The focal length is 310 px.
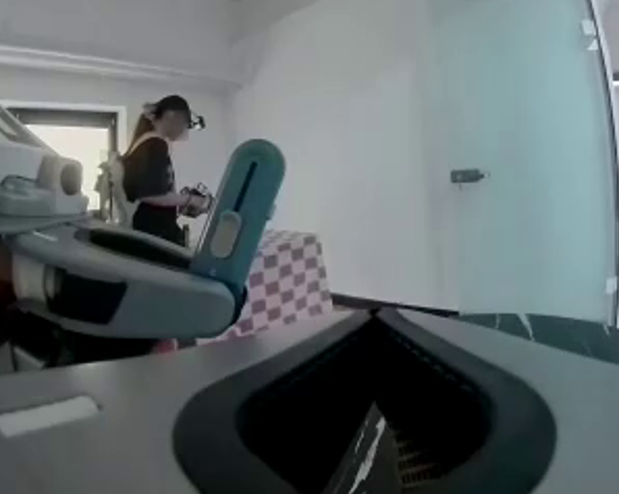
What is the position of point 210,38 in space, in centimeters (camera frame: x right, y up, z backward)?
(-102.3, 186.7, -253.3)

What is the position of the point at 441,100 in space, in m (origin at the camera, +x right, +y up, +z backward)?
(0.742, 0.822, -1.542)

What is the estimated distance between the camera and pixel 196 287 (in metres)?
0.144

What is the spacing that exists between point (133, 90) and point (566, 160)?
3287 millimetres

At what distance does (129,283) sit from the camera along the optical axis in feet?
0.421

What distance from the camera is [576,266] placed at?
133.9 centimetres

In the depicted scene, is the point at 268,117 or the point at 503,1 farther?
the point at 268,117

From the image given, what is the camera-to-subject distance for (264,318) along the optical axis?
1.622m

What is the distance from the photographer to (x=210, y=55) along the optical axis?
2.572 metres

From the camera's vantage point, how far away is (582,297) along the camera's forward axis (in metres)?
1.362

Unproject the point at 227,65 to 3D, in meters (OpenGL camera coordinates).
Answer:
(-0.859, 1.668, -2.689)

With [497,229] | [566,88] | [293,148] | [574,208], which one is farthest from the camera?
[293,148]

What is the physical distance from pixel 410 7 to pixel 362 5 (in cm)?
38.4

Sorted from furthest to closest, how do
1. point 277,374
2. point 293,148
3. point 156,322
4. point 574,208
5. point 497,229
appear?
point 293,148
point 497,229
point 574,208
point 156,322
point 277,374

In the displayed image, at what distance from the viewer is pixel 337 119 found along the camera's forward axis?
2052 millimetres

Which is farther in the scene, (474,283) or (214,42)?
(214,42)

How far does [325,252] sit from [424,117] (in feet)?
4.059

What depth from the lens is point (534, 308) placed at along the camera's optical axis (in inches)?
60.69

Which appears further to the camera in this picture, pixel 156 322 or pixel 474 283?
pixel 474 283

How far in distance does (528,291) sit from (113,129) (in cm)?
341.7

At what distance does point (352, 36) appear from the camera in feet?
5.934

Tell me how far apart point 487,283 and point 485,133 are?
878 millimetres

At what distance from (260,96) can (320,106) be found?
70.0 cm
